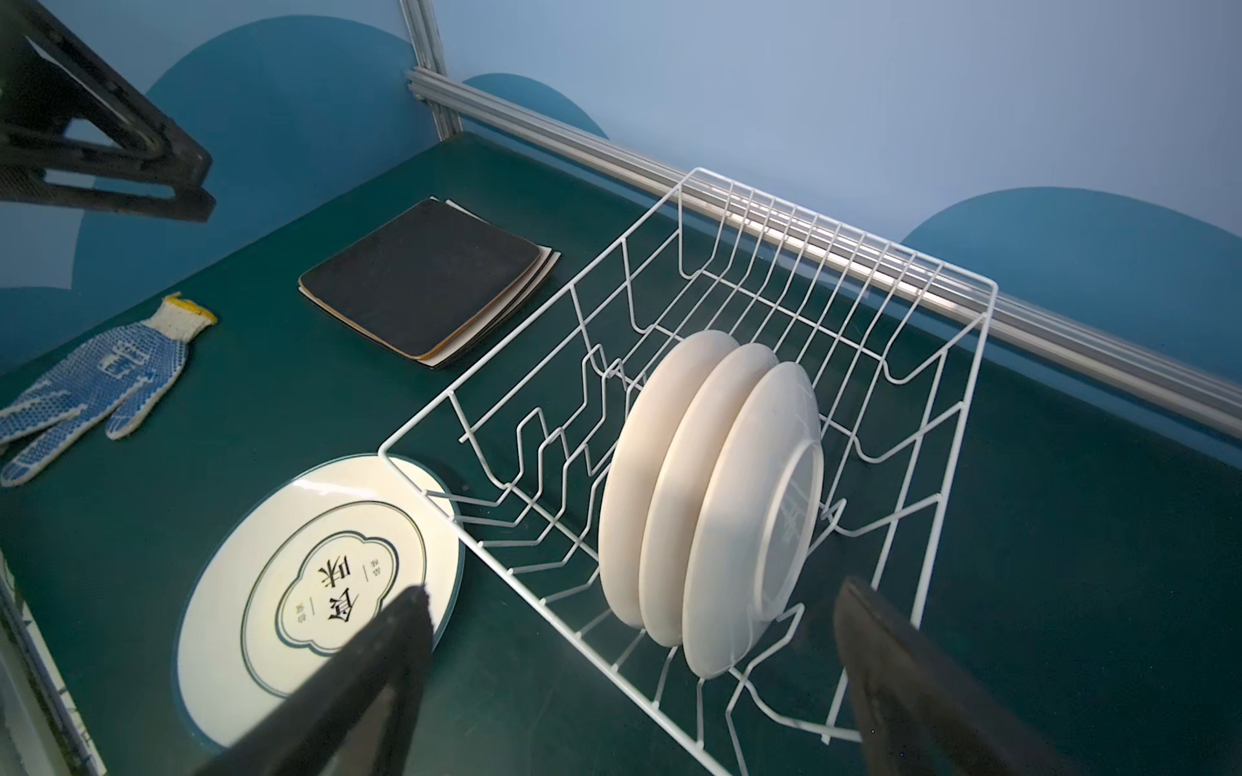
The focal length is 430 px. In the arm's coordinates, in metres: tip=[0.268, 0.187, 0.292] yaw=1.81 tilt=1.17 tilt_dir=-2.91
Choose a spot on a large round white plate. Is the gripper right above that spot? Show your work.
Large round white plate: pixel (343, 537)
Spot straight below the gripper: (614, 686)
Gap right in the picture ≈ -0.229 m
Gap up in the picture ≈ 0.107 m
Picture right, in the arm's axes = (cos(yaw), sin(yaw)) = (cos(1.81), sin(1.81)) = (-0.237, 0.972)
Picture up, in the arm's axes = (-sin(yaw), cos(yaw)) = (-0.972, -0.237)
Move = gap right × picture right + gap up × picture up = -0.229 × (-0.237, 0.972) + 0.107 × (-0.972, -0.237) = (-0.050, -0.248) m
Target = tip + move = (0.268, 0.187) + (-0.050, -0.248) = (0.218, -0.061) m
Distance to move = √((-0.050)² + (-0.248)²) = 0.253 m
Lined up (within 0.02 m)? 0.253 ≥ 0.02, so no
